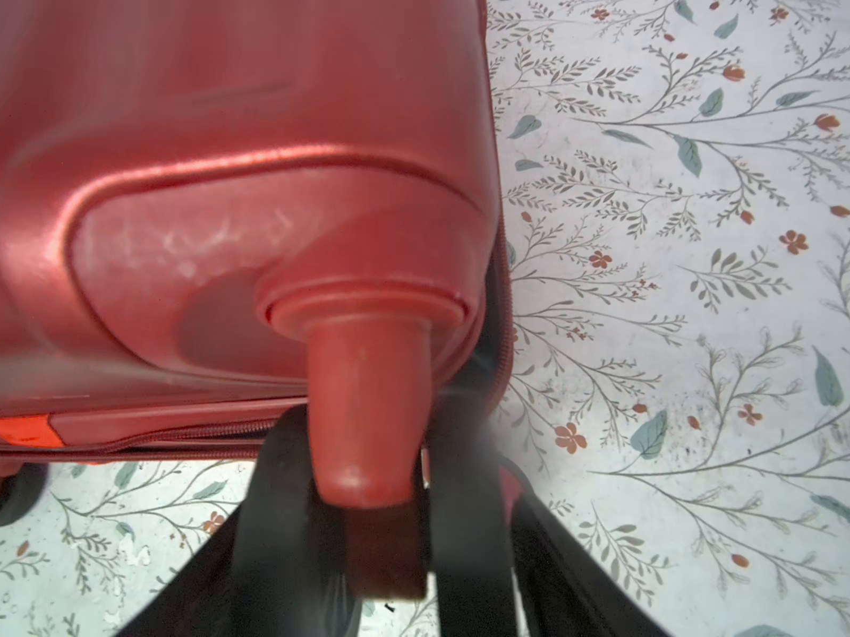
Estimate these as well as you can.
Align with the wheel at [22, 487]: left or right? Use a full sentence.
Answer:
To center on the wheel at [22, 487], the arm must translate left.
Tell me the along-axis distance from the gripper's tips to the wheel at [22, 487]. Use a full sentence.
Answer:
The axial distance from the jaws to the wheel at [22, 487] is 130 millimetres.
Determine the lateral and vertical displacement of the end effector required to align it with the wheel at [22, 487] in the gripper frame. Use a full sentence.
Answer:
It's 296 millimetres to the left and 155 millimetres down in the gripper's frame.
